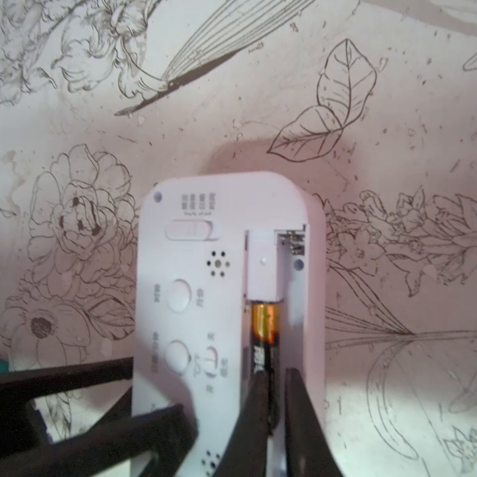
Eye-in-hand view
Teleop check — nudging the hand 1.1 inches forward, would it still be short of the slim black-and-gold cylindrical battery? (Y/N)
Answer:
N
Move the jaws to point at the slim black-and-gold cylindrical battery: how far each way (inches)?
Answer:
left 0.2 inches; up 0.7 inches
